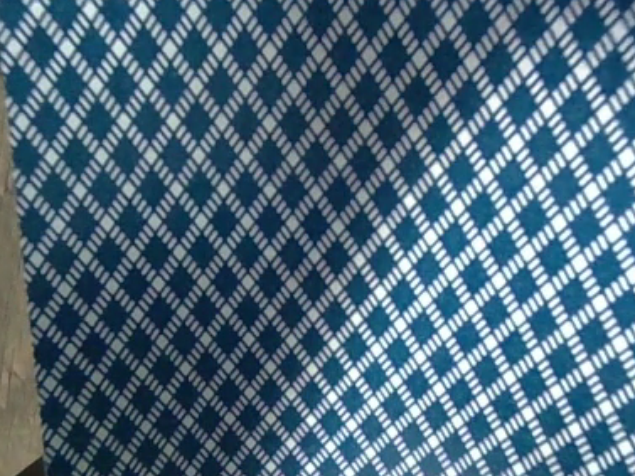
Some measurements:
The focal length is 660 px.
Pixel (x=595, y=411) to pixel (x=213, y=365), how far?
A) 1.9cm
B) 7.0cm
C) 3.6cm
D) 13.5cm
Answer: C)
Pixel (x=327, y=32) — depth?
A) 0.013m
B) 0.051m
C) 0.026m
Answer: B)
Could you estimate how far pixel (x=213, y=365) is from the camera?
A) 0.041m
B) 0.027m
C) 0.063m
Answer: C)
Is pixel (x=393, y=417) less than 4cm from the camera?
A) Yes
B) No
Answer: B)
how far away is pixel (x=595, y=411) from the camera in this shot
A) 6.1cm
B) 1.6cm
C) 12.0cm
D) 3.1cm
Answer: A)
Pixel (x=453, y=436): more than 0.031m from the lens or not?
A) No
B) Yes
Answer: B)
